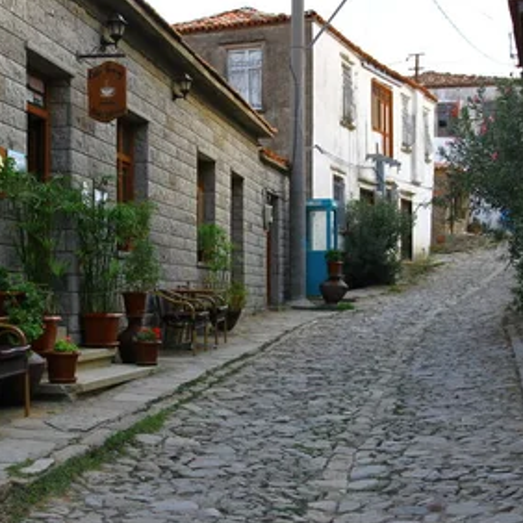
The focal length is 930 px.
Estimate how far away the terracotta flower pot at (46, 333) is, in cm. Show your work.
Edge pixels: (53, 315), (40, 353)
Real size ≈ 32.1 cm
Size in the image = √((53 - 40)² + (353 - 315)²) = 40 px
Depth = focal length · real size / size in the image = 930 · 32.1 / 40 = 746.3 cm
